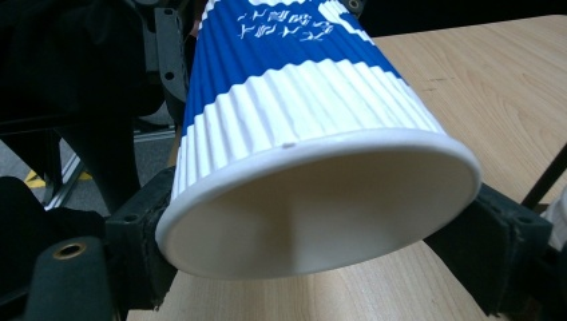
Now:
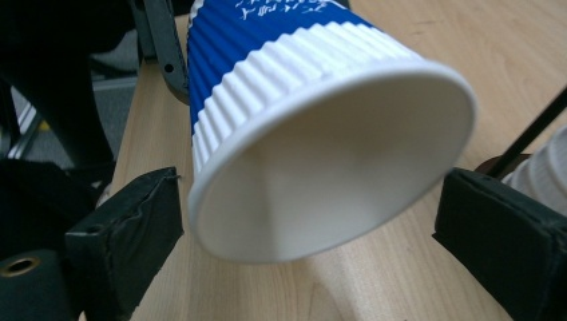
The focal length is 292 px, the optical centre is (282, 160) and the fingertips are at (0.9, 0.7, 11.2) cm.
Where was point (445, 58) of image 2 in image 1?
[459, 112]
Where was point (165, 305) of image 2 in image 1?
out of view
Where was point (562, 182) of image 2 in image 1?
out of view
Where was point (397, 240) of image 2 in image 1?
[421, 292]
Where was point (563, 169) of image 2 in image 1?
out of view
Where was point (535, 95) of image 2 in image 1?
[552, 145]
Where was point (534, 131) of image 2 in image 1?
[548, 180]
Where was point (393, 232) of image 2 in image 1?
[416, 282]
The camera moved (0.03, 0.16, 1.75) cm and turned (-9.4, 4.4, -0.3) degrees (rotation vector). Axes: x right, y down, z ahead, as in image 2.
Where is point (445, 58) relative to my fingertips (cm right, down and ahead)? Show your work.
Match in image 1: (459, 112)
Lens distortion: small
Without the rotation = (459, 112) rotated by (9.4, -4.4, 0.3) degrees = (436, 65)
Shift in x = 436 - 445 = -9 px, too small to triangulate
Depth by eye ≈ 28.8 cm
Right of the camera ≈ 16.3 cm
Down from the camera ≈ -10.2 cm
From the fingertips = (right, down, depth) - fingertips = (16.3, -10.2, 28.8) - (0.9, 0.7, 11.2) = (15.4, -10.9, 17.6) cm
Would closing now pinch that exact spot? no
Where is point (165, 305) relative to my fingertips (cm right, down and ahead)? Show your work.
Match in image 1: out of view, so can't triangulate
Depth by eye ≈ 15.6 cm
Right of the camera ≈ -6.4 cm
Down from the camera ≈ 7.9 cm
From the fingertips = (right, down, depth) - fingertips = (-6.4, 7.9, 15.6) - (0.9, 0.7, 11.2) = (-7.3, 7.2, 4.4) cm
Would closing now pinch that exact spot? no
